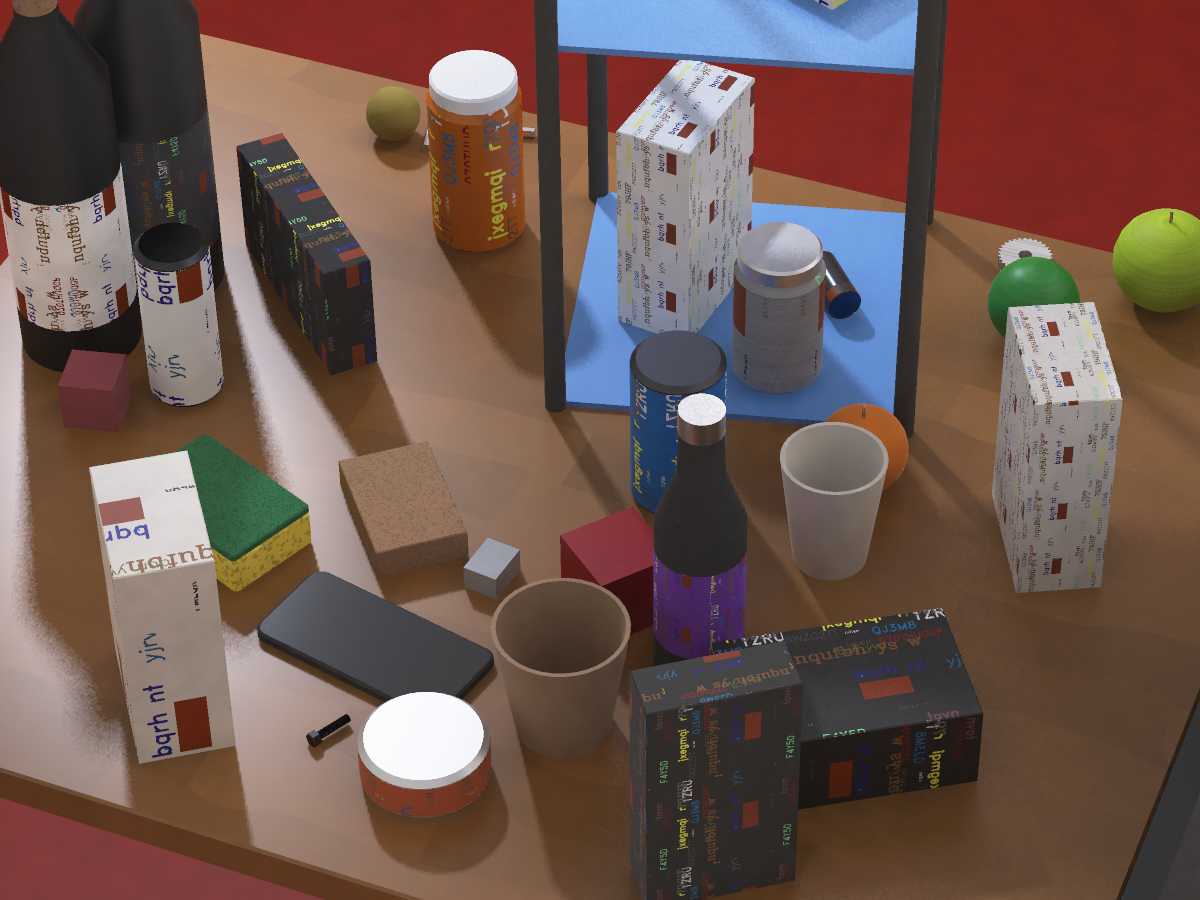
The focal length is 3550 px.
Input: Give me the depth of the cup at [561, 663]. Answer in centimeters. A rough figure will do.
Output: 233
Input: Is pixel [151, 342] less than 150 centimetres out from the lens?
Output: No
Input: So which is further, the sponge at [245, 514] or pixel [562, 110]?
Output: pixel [562, 110]
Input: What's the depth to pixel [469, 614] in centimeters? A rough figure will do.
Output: 240
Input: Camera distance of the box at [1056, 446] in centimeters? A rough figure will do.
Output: 232
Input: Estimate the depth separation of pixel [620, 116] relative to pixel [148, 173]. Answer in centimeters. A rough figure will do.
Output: 179
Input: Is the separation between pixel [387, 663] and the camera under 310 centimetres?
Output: Yes
